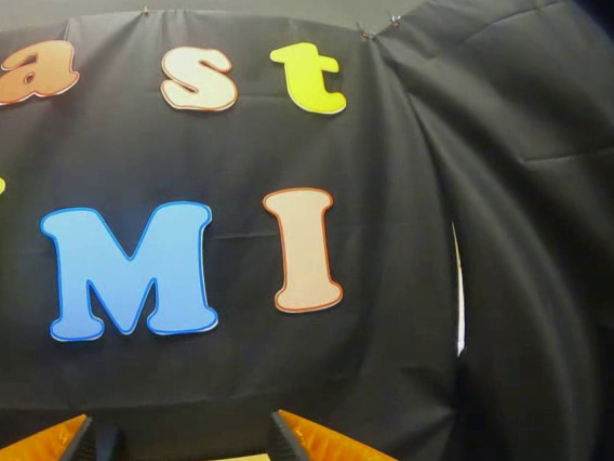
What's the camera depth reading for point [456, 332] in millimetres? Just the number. 835
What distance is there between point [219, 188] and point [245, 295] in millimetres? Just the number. 257
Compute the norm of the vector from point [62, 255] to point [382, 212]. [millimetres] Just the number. 732
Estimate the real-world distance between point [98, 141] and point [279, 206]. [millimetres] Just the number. 421
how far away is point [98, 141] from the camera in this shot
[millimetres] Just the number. 617
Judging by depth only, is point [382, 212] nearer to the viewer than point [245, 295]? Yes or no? no
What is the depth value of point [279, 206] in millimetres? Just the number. 757
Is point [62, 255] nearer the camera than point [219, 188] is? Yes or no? yes
